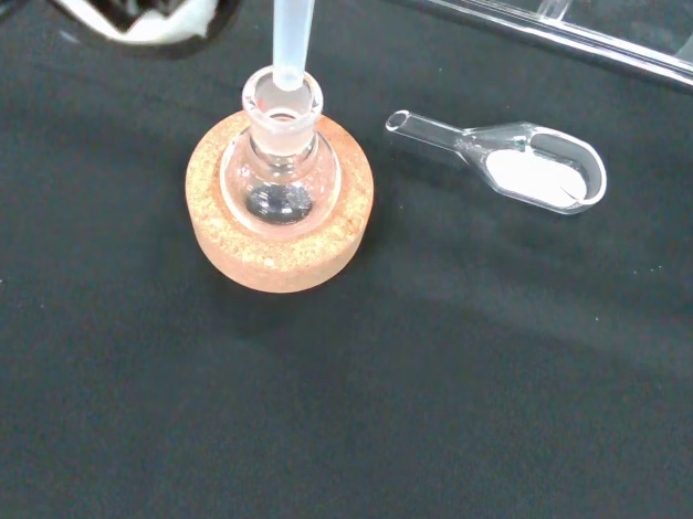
camera distance difference pixel [570, 22] vs pixel [669, 366] = 6.5 cm
3D distance between pixel [272, 30] and pixel [669, 366] = 25.2 cm
lens-to-pixel [145, 107] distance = 32.3 cm
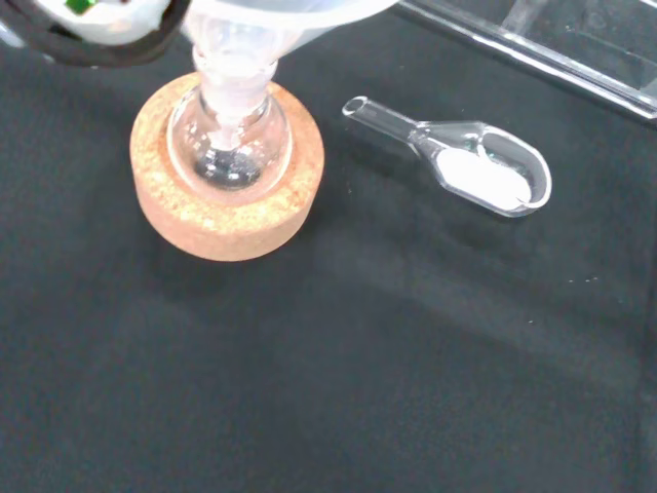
3D distance between pixel [237, 101] and pixel [257, 168] = 3.8 cm
lens-to-pixel [237, 101] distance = 22.5 cm
